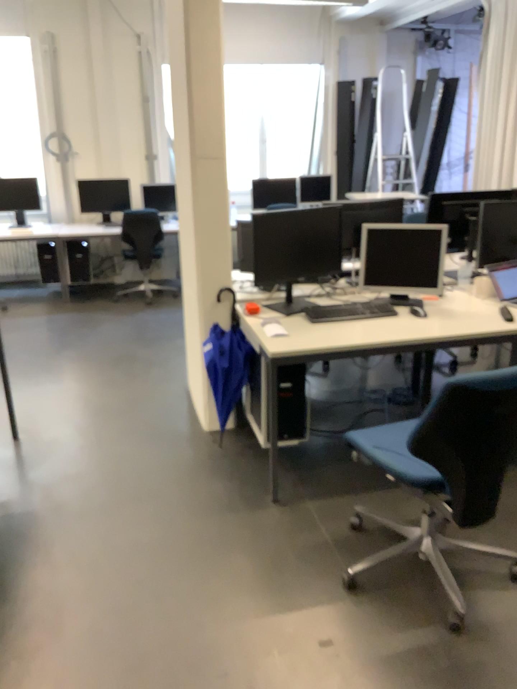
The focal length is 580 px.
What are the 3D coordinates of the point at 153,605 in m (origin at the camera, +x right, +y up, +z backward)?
(-0.37, -0.95, -2.05)

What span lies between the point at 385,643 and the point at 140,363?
290cm

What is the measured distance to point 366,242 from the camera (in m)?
3.07

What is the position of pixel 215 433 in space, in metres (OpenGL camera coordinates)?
(-0.24, -0.55, -3.28)

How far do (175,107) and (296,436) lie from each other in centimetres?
171

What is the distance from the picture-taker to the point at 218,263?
304 centimetres

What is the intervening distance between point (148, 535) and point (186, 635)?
1.83ft

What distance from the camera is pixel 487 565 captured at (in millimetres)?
2248

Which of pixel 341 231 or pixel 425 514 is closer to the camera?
pixel 425 514

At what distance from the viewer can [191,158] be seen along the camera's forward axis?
9.36 ft

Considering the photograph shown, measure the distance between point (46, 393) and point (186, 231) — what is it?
163 centimetres

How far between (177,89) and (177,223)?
0.65 m

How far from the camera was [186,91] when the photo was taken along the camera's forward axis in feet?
9.06

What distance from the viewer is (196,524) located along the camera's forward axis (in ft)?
8.11

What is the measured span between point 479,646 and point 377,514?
68cm

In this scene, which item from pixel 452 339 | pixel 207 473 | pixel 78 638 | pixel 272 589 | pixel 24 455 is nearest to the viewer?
pixel 78 638

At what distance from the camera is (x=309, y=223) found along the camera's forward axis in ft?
9.72

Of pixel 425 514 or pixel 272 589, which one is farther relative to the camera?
pixel 425 514

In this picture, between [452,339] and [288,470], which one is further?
[288,470]

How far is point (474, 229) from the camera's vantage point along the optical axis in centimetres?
330

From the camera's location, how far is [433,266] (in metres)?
3.02

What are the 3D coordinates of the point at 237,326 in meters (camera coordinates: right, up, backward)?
(-0.11, 0.06, -3.00)

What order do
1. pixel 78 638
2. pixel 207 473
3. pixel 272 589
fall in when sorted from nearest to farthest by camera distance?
pixel 78 638 → pixel 272 589 → pixel 207 473
